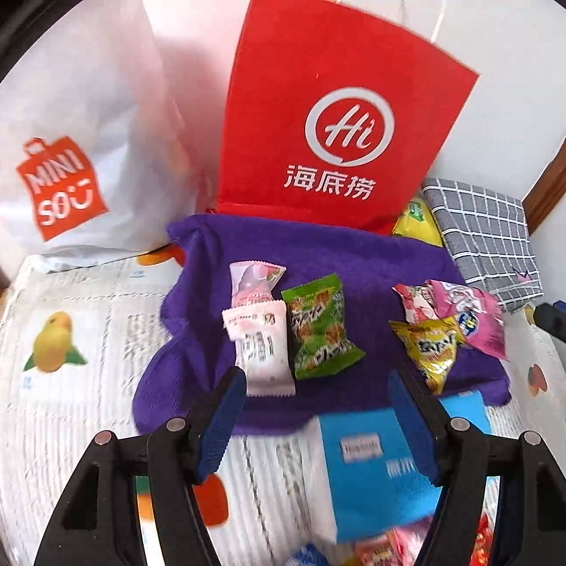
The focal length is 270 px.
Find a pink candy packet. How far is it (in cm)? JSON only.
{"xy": [253, 279], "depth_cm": 23.4}
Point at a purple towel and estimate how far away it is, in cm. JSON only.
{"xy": [366, 257], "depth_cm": 32.5}
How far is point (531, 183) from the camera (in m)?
0.447
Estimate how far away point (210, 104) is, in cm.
23.4
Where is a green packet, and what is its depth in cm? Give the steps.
Position in the image: (322, 335)
Edges: (303, 285), (332, 375)
Apparent size = sqrt((332 - 303)^2 + (375 - 285)^2) = 95 px
Real size ≈ 7.9 cm
Depth = focal length * real size / apparent size = 270 * 7.9 / 95 = 22.5 cm
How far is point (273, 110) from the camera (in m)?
0.180
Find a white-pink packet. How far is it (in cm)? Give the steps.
Position in the image: (261, 344)
Edges: (253, 303), (263, 395)
Apparent size = sqrt((263 - 253)^2 + (395 - 303)^2) = 93 px
Real size ≈ 7.5 cm
Depth = focal length * real size / apparent size = 270 * 7.5 / 93 = 21.8 cm
